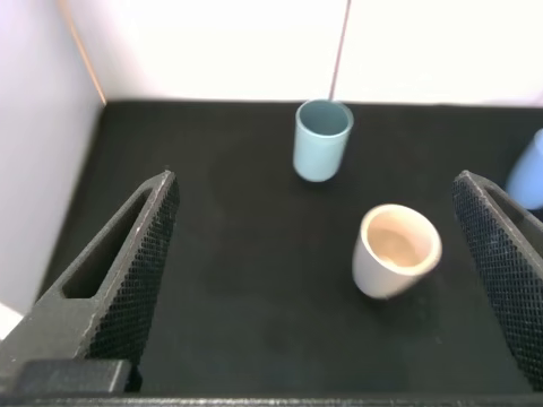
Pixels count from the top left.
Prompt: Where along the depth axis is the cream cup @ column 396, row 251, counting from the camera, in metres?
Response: 0.412 m

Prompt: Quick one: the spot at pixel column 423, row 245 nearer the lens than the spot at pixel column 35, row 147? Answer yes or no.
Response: yes

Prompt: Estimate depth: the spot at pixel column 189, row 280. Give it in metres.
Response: 0.452 m

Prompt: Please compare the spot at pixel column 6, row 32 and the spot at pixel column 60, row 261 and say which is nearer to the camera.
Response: the spot at pixel column 6, row 32

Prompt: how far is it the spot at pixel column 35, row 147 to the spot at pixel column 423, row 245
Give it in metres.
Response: 0.467 m

